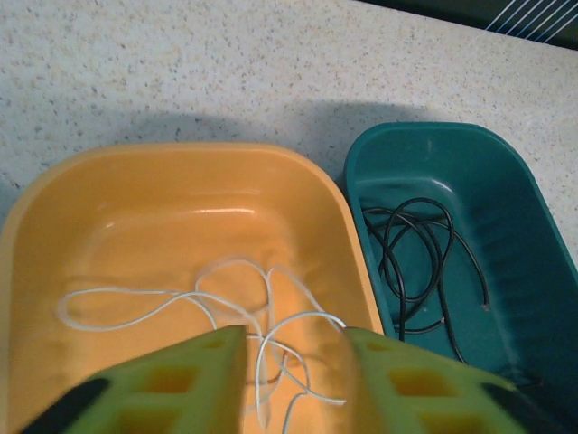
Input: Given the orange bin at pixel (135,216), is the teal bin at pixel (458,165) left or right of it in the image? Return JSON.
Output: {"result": "right"}
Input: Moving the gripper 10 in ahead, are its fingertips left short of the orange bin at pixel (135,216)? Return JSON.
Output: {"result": false}
